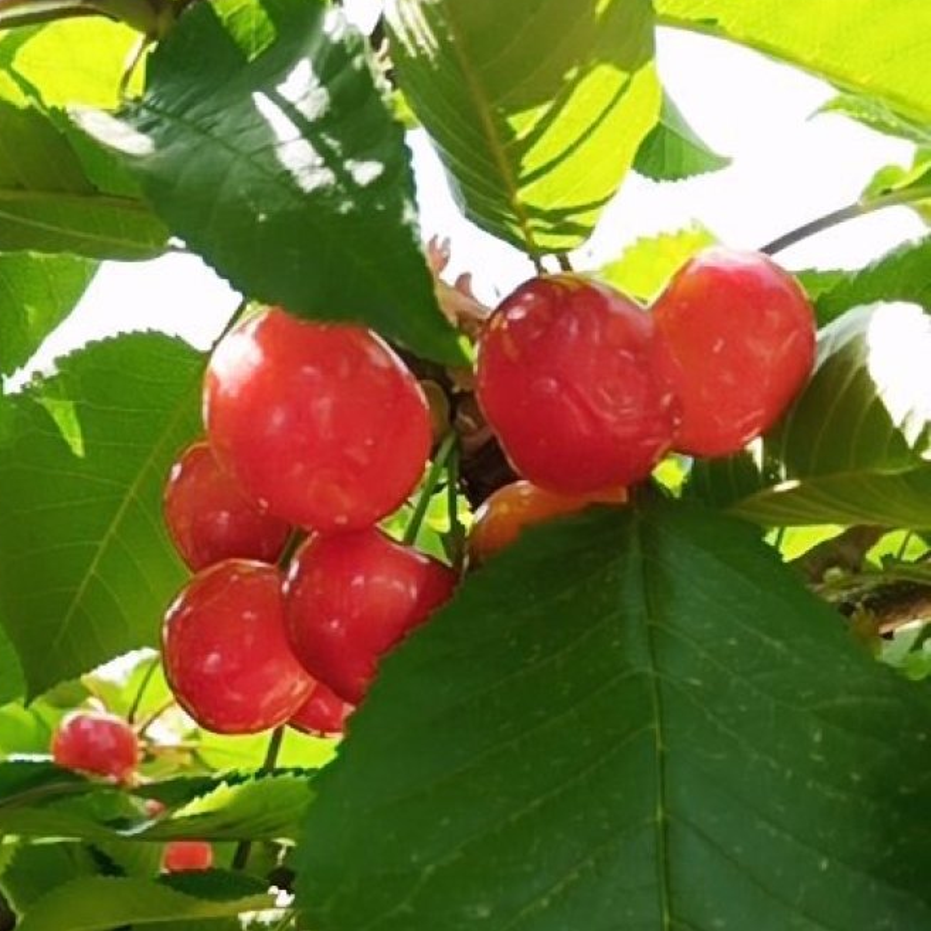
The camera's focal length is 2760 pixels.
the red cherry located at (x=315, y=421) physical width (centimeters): 2
